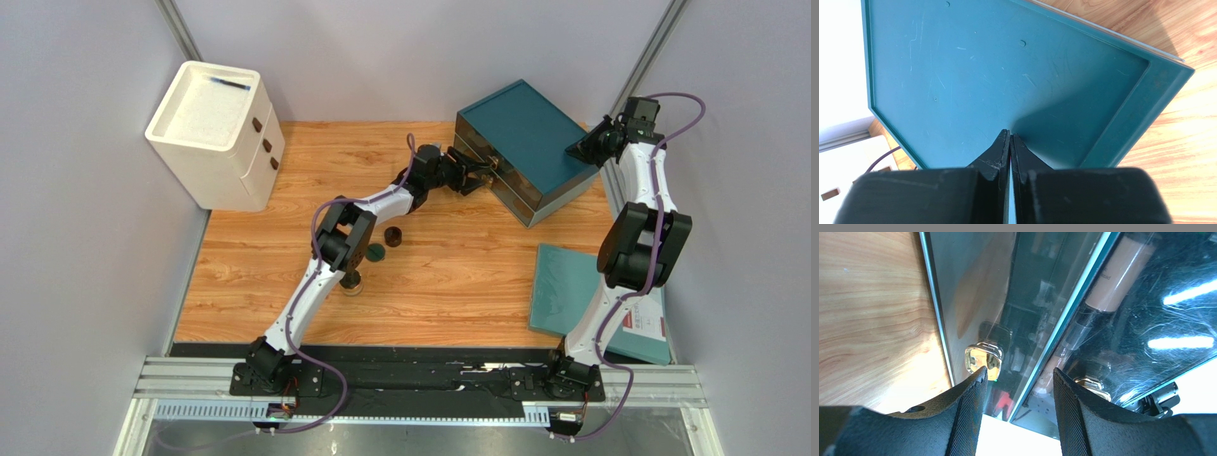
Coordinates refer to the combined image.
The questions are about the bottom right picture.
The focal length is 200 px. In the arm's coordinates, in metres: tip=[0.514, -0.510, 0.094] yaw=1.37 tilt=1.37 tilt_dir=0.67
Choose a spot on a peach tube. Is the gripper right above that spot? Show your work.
Peach tube: pixel (1118, 276)
Spot straight below the gripper: (994, 364)
Offset right in the picture ≈ 0.062 m
Offset up in the picture ≈ 0.056 m
Picture right, in the arm's axes = (cos(yaw), sin(yaw)) = (cos(1.37), sin(1.37)) = (0.199, 0.980)
Picture up, in the arm's axes = (-sin(yaw), cos(yaw)) = (-0.980, 0.199)
Move = offset right × picture right + offset up × picture up = 0.062 × (0.199, 0.980) + 0.056 × (-0.980, 0.199) = (-0.043, 0.072) m
Goal = tip + move = (0.514, -0.510) + (-0.043, 0.072) = (0.471, -0.438) m
Length of the move = √((-0.043)² + 0.072²) = 0.084 m
Lined up (within 0.02 m)? 0.084 ≥ 0.02, so no
